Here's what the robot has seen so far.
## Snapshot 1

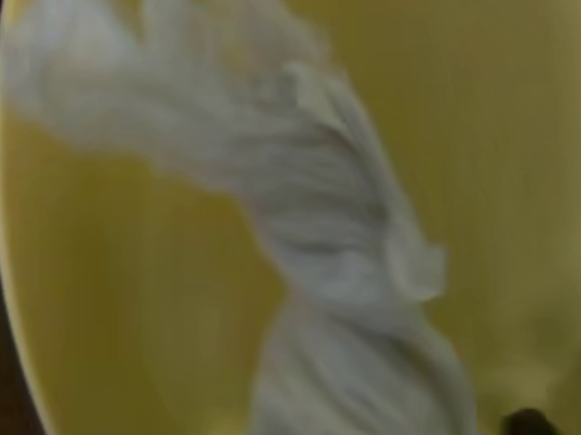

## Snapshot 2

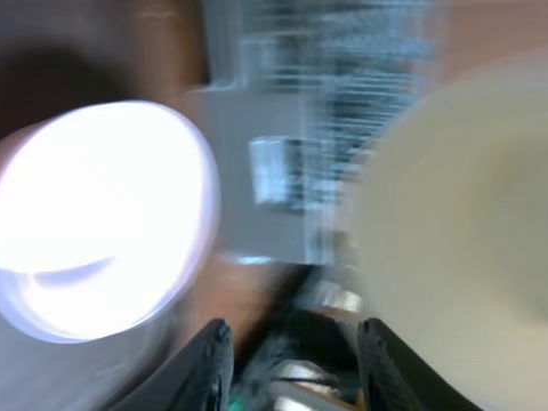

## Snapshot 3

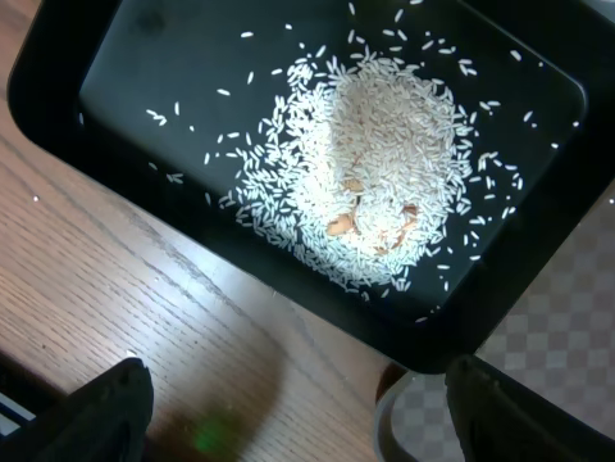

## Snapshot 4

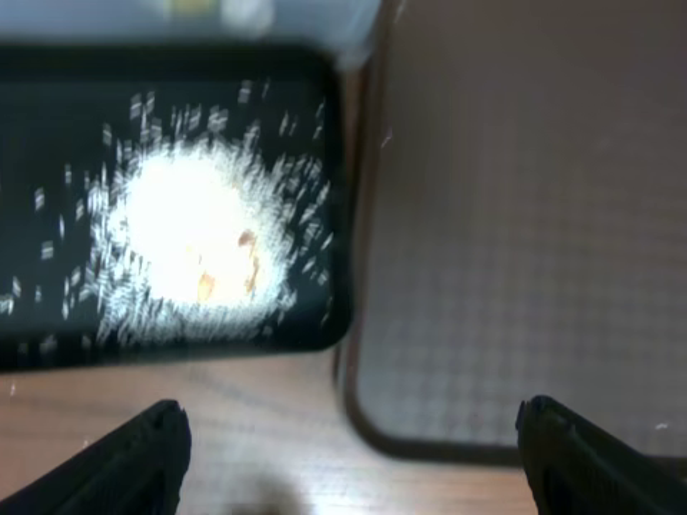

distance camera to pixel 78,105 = 298 mm.
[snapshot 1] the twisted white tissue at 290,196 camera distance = 94 mm.
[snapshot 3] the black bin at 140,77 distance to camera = 230 mm.
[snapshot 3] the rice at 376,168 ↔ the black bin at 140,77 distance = 142 mm.
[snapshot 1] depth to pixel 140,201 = 97 mm.
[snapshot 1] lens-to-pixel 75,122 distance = 92 mm.
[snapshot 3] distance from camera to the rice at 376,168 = 236 mm.
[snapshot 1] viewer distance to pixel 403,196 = 97 mm.
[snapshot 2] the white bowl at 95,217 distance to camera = 227 mm.
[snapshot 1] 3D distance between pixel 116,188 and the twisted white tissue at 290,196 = 22 mm.
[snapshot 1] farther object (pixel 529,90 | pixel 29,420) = Pixel 29,420.
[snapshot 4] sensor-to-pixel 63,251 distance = 290 mm.
